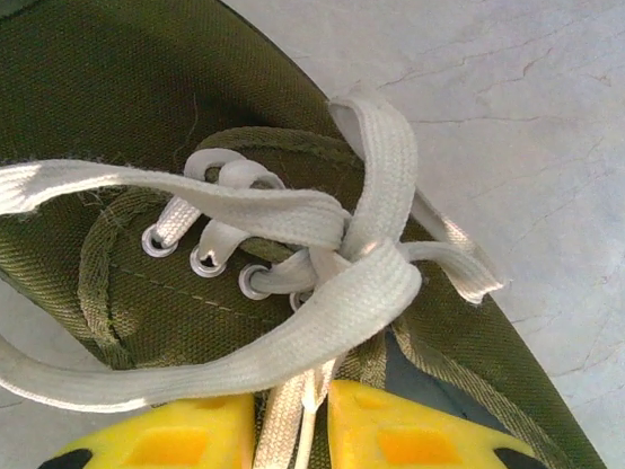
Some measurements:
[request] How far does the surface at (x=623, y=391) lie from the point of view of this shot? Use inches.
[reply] 8.1
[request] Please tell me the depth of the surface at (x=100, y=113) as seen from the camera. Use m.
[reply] 0.109
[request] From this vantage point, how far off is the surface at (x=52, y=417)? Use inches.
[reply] 5.0
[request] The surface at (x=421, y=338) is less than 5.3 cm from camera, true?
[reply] No
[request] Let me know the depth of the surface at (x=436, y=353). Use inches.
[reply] 4.5
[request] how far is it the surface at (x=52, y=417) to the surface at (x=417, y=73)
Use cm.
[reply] 18.9
